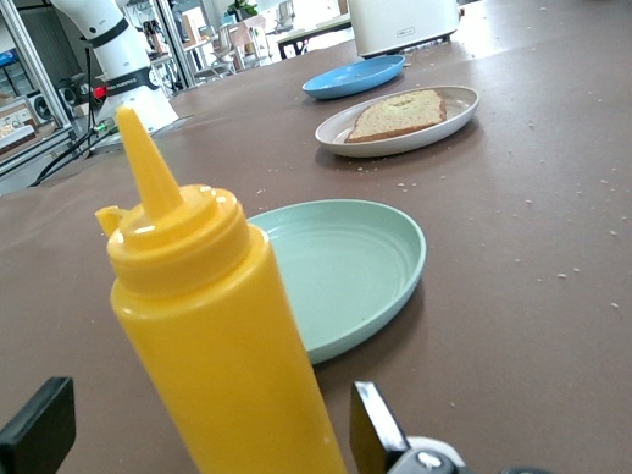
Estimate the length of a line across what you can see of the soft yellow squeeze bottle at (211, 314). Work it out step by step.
Actual size ≈ 4.3 cm
Edge pixels: (132, 341), (284, 290)
Apparent size = √((284 − 132)² + (341 − 290)²) = 160 px
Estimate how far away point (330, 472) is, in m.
0.15
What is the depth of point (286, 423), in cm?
13.4
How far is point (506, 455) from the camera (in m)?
0.19
